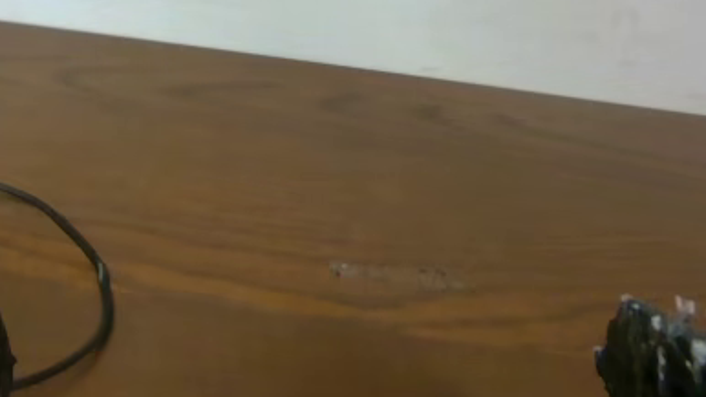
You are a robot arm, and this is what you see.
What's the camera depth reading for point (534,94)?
The distance from the camera to point (534,94) comes out to 24.3 in.
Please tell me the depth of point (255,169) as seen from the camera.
The range from the camera to point (255,169) is 17.0 in.
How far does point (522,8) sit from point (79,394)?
Between point (79,394) and point (522,8), the distance is 19.9 in.
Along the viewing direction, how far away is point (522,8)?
From the viewpoint of this photo, point (522,8) is 22.7 in away.
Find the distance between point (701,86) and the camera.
The photo places point (701,86) at a depth of 24.6 in.
